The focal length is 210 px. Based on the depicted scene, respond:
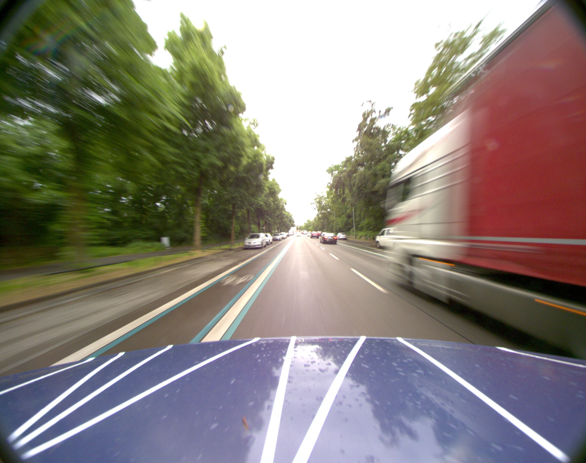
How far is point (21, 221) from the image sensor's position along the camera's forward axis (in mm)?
9633

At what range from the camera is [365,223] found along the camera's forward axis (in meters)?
36.7

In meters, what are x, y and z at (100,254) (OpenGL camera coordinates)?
(-12.37, -1.35, -13.12)

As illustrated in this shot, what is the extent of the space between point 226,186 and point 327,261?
46.4 ft

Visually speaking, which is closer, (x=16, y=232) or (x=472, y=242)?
(x=472, y=242)

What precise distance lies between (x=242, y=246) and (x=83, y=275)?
15113 millimetres

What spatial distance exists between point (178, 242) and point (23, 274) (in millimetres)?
14976

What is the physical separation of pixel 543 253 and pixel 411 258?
2715mm

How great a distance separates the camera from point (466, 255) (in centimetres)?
328

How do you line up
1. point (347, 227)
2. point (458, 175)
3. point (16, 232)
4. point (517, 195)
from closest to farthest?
point (517, 195) < point (458, 175) < point (16, 232) < point (347, 227)

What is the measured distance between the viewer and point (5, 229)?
8868 millimetres

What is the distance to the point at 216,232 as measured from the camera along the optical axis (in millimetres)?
36034

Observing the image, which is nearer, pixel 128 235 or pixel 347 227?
pixel 128 235

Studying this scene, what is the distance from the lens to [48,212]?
990cm

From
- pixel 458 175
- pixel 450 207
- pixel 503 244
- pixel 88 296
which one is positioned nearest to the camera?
pixel 503 244

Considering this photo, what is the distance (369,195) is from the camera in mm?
27993

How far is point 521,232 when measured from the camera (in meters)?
2.94

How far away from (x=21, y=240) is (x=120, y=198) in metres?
9.79

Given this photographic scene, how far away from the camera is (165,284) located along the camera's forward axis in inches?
281

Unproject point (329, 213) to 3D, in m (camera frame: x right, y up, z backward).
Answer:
(13.23, 7.66, -75.94)

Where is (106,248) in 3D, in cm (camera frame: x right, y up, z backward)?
(-1356, -106, -1486)

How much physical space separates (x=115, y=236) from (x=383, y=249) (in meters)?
23.6

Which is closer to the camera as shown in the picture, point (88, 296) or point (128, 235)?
point (88, 296)
